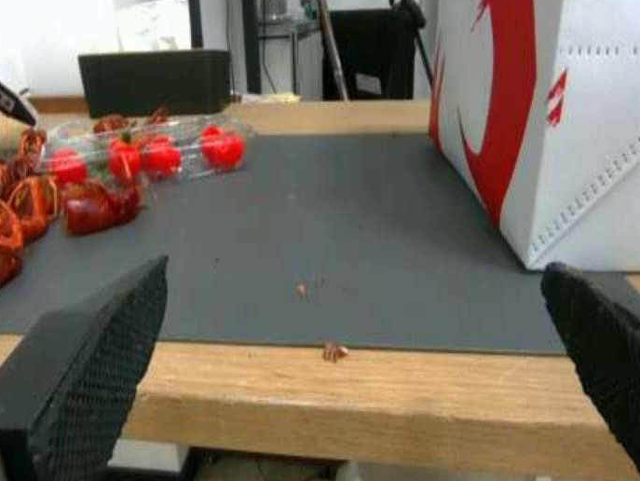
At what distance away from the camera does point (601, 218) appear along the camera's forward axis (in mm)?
260

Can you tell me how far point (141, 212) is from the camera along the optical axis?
15.19 inches

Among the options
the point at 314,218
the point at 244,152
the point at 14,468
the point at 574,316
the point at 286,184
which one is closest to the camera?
the point at 14,468

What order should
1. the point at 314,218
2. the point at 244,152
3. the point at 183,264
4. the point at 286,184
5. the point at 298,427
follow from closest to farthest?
1. the point at 298,427
2. the point at 183,264
3. the point at 314,218
4. the point at 286,184
5. the point at 244,152

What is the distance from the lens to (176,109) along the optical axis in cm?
76.1

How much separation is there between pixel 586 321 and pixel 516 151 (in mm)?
192

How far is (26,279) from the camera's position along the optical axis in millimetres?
292

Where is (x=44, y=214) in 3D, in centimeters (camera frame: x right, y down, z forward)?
(-21.7, -1.5, 35.2)

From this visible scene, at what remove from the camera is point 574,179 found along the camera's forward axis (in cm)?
25.4

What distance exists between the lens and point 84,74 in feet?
2.438

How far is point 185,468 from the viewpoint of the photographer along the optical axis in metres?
1.251

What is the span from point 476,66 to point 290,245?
0.550 ft

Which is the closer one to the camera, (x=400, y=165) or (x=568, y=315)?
(x=568, y=315)

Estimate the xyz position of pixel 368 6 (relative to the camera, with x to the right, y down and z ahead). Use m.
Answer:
(0.285, -1.027, 2.674)

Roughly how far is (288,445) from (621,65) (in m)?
0.222

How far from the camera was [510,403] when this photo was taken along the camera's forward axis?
0.616 ft

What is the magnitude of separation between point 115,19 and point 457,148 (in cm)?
68.8

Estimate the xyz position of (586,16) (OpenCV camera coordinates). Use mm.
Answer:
(135, -85, 230)

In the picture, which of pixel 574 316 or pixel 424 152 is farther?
pixel 424 152

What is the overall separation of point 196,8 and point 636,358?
976 millimetres

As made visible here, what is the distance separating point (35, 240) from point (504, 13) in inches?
13.95

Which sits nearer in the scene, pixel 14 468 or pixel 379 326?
pixel 14 468

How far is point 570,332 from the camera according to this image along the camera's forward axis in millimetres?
112
